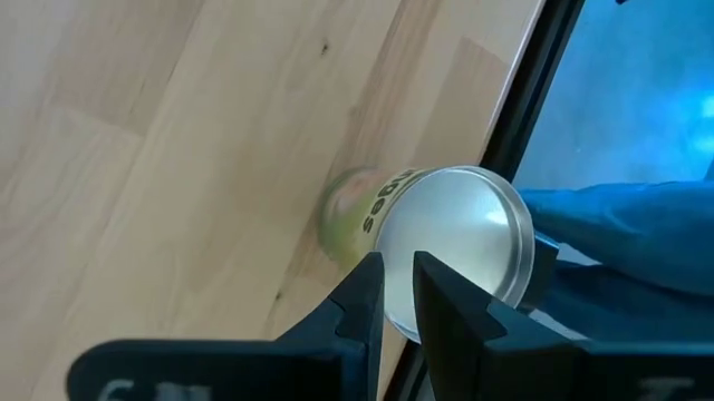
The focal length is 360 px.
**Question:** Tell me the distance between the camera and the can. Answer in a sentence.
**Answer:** The camera is 133 mm from the can.

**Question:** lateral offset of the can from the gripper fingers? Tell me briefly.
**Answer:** Roughly 23 mm right.

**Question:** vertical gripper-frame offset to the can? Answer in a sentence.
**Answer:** Shift 7 mm up to line up.

